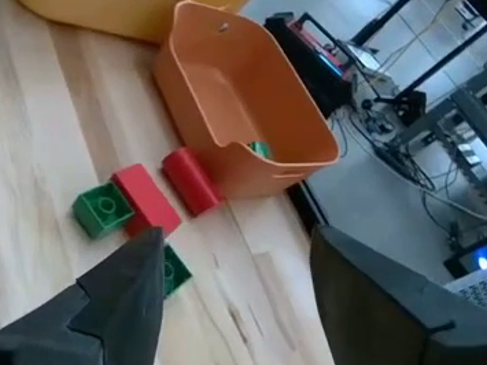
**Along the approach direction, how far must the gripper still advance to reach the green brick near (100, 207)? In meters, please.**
Still 0.201 meters.

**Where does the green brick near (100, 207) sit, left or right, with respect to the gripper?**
The green brick near (100, 207)? left.

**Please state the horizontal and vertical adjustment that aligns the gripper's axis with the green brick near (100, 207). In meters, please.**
Move 0.079 meters to the left and 0.085 meters down.

